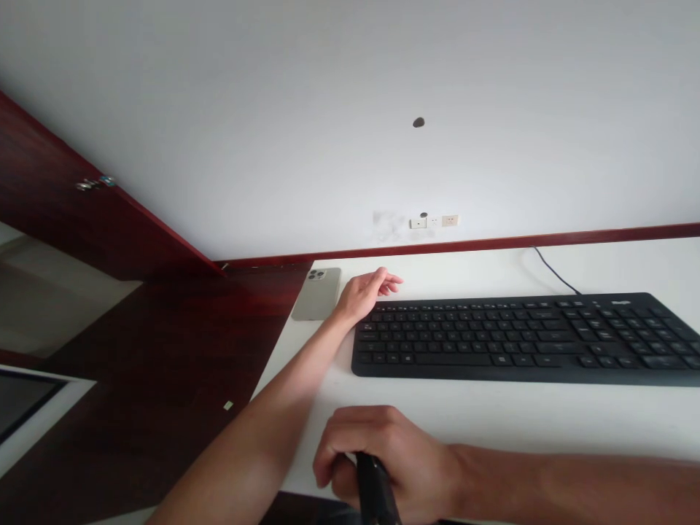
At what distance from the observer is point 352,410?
22.4cm

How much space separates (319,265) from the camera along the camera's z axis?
54.5 cm

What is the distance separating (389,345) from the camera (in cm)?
32.3

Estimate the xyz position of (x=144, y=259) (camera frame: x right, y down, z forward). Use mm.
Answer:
(-1483, -32, 1738)

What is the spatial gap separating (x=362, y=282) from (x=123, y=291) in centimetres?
267.7

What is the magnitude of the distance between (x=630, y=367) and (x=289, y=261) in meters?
1.71

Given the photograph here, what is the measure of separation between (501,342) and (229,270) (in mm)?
2036

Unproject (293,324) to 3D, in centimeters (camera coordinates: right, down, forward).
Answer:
(-10.2, 14.9, 42.3)

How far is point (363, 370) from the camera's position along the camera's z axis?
0.31 metres

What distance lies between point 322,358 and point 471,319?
0.23 metres

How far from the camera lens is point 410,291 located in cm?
39.4

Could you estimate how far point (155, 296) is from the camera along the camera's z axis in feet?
5.57

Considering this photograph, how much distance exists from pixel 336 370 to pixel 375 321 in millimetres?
104

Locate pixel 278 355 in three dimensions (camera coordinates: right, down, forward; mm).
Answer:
(-114, 197, 374)

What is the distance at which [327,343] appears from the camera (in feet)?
1.05

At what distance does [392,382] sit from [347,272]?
0.28 meters

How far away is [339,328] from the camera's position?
0.33 metres

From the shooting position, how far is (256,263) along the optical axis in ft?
6.20
